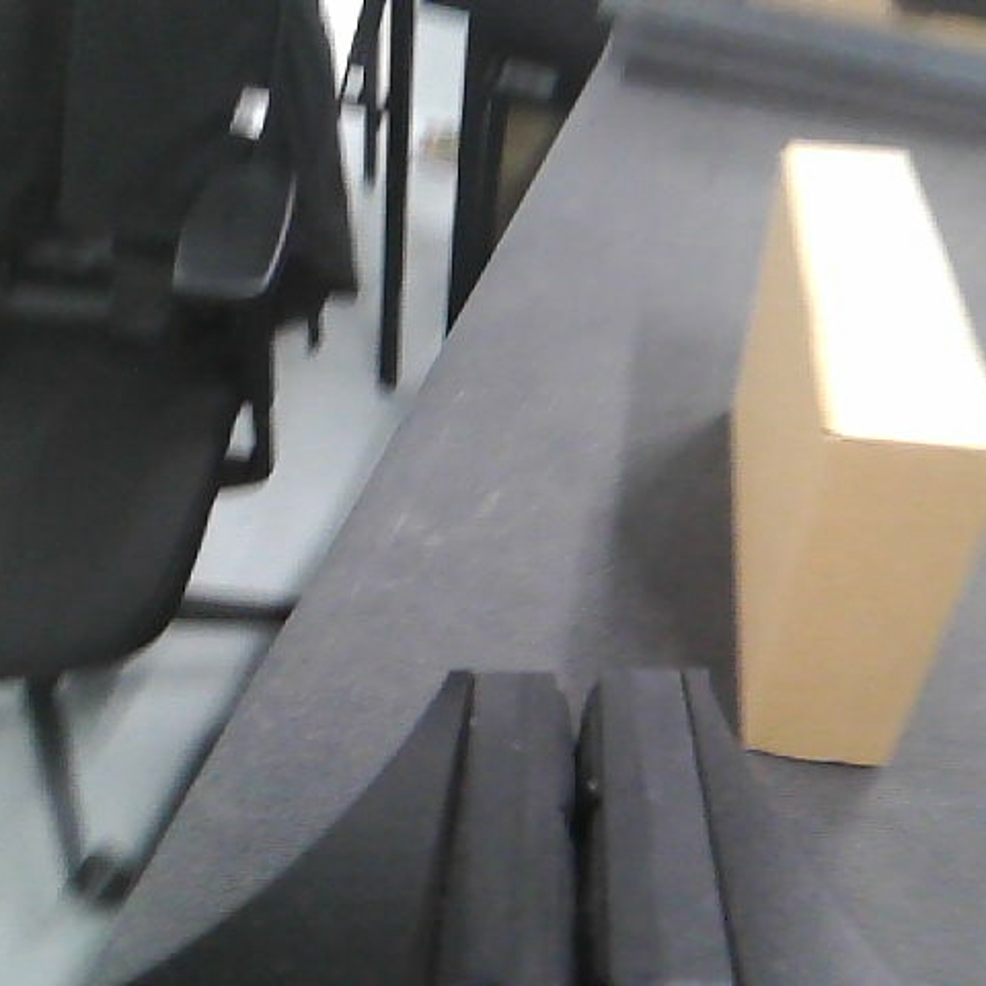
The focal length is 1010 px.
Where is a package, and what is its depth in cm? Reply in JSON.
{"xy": [857, 442], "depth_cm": 30.9}
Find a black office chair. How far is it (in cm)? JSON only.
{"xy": [89, 372], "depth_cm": 107.1}
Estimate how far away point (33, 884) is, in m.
1.079
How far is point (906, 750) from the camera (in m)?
0.397
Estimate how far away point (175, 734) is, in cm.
123.1
